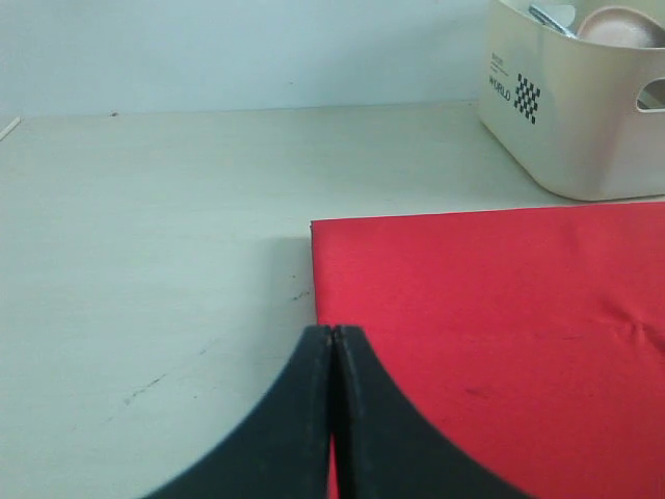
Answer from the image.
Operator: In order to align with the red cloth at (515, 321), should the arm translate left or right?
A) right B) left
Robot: A)
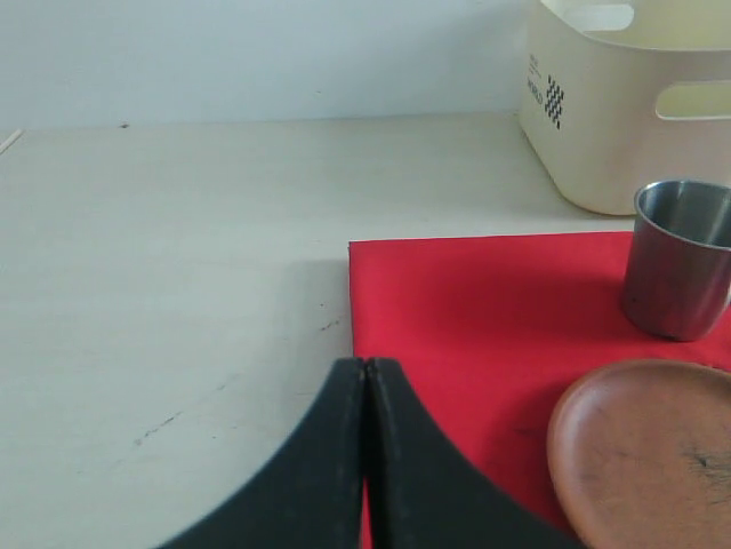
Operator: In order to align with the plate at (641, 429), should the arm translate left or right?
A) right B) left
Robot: A)
